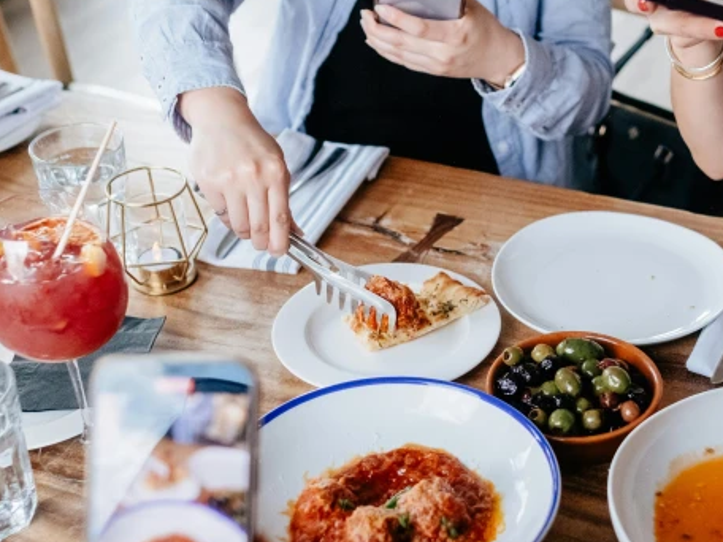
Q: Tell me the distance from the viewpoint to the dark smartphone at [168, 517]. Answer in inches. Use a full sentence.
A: The distance between the lens and the dark smartphone at [168, 517] is 26.1 in.
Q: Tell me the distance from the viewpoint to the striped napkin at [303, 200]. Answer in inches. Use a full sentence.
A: The distance between the lens and the striped napkin at [303, 200] is 49.0 in.
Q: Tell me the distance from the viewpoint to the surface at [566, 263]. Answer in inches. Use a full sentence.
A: The distance between the lens and the surface at [566, 263] is 45.9 in.
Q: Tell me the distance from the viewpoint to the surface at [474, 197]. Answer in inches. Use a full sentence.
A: The distance between the lens and the surface at [474, 197] is 49.5 in.
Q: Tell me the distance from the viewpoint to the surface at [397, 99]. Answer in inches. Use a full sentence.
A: The distance between the lens and the surface at [397, 99] is 57.2 in.
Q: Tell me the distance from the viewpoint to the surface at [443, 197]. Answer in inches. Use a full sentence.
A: The distance between the lens and the surface at [443, 197] is 49.5 in.
